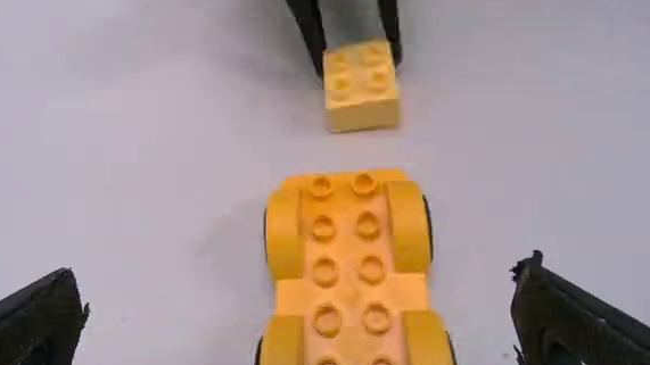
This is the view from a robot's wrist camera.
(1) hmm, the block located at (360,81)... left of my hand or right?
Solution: right
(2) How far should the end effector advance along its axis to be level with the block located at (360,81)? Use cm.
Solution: about 12.2cm
